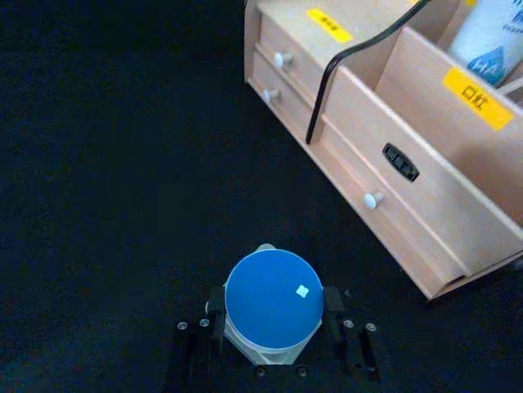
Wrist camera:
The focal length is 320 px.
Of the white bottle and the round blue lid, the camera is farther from the white bottle.
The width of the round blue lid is 5 cm.
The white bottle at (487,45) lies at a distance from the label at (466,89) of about 3 cm.
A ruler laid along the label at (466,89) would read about 5 cm.
